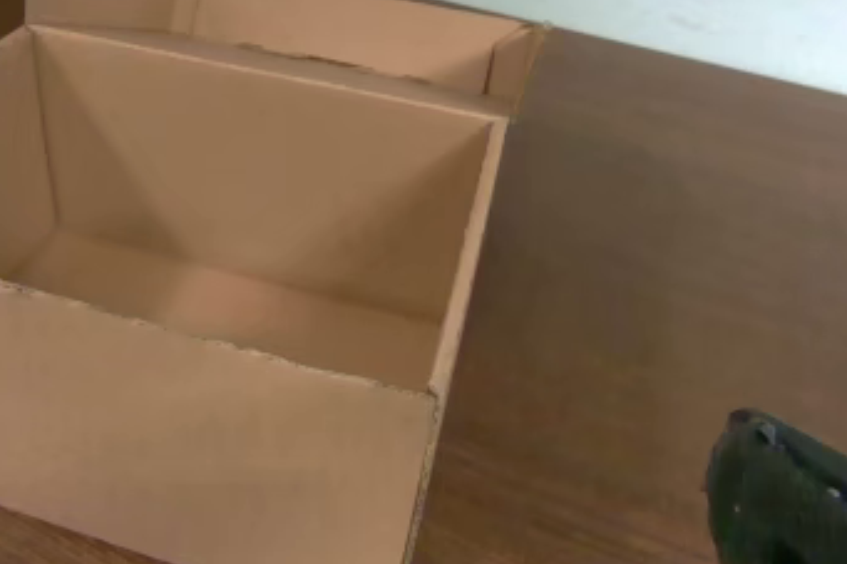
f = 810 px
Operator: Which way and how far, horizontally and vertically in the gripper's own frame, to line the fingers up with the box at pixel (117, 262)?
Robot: The gripper should go 9.2 centimetres to the left and 12.2 centimetres down.
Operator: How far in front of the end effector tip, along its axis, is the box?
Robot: Still 22.9 centimetres.
